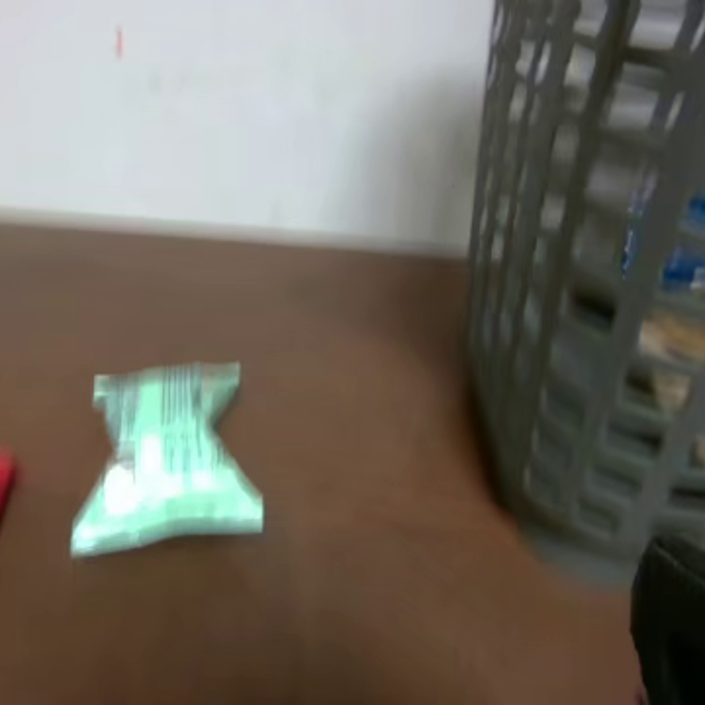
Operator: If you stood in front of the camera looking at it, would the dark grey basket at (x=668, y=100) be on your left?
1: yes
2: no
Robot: 1: yes
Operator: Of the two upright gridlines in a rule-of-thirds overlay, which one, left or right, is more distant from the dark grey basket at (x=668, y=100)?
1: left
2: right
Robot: 1: left
